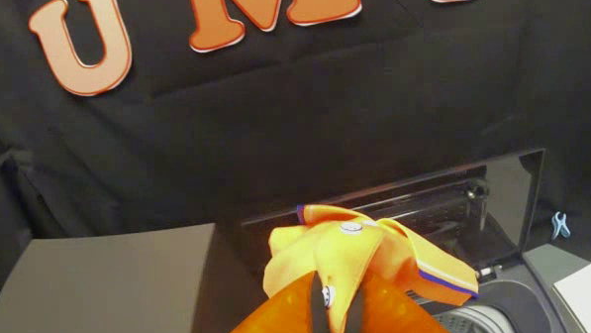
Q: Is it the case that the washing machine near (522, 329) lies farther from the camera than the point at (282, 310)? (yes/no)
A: yes
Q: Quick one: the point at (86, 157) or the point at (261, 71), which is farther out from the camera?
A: the point at (86, 157)
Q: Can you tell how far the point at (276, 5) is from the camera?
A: 22.5 inches
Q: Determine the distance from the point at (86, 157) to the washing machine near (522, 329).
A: 43.2 inches
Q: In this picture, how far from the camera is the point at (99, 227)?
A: 36.6 inches
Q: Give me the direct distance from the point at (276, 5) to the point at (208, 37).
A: 6.4 inches
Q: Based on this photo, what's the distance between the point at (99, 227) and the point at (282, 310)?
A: 42.6 inches
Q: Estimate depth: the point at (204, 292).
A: 11.8 inches
